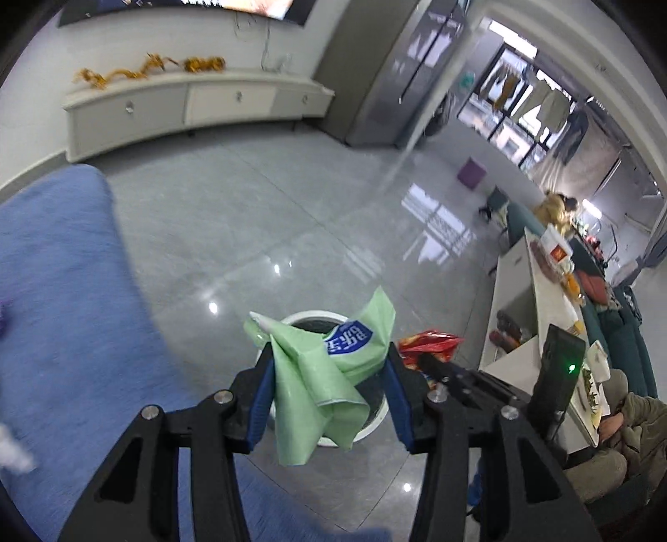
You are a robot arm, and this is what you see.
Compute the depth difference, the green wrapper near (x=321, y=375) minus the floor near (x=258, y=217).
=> approx. -87 centimetres
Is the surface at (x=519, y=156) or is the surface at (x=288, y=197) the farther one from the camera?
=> the surface at (x=519, y=156)
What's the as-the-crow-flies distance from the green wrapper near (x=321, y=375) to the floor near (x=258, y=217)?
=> approx. 96 centimetres
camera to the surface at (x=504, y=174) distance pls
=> approx. 293 centimetres
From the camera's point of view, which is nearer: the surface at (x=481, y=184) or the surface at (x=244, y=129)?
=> the surface at (x=244, y=129)
